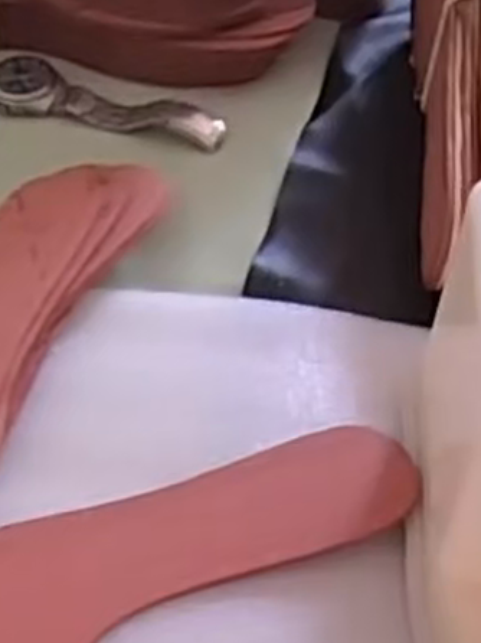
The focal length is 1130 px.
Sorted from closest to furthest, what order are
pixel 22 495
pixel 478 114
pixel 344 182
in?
pixel 22 495
pixel 478 114
pixel 344 182

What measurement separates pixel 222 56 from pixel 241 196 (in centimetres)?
9.4

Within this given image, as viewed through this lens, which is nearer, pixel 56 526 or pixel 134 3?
pixel 56 526

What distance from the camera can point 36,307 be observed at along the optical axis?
48.9cm

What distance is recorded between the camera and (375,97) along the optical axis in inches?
24.06

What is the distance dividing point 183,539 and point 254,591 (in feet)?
0.11

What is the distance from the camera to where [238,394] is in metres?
0.47

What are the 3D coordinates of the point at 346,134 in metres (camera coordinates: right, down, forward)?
(0.053, -0.094, 0.592)

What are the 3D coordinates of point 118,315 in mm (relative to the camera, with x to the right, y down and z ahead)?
(-53, -2, 491)

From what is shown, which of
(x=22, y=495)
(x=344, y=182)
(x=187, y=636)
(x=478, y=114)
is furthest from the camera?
(x=344, y=182)

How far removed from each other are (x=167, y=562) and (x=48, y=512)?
5.3cm

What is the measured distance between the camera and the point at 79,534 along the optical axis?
41.8 cm

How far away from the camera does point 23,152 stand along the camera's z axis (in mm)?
592

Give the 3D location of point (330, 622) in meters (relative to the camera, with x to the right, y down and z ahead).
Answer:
(0.032, 0.106, 0.392)

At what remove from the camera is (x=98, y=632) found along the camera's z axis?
1.288 feet

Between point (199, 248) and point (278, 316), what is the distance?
59 mm

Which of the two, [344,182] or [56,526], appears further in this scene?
[344,182]

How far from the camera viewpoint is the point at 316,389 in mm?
466

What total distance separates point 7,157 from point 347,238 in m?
0.18

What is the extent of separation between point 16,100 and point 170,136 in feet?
0.29

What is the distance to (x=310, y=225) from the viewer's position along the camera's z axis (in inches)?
21.50

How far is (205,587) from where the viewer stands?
15.95 inches
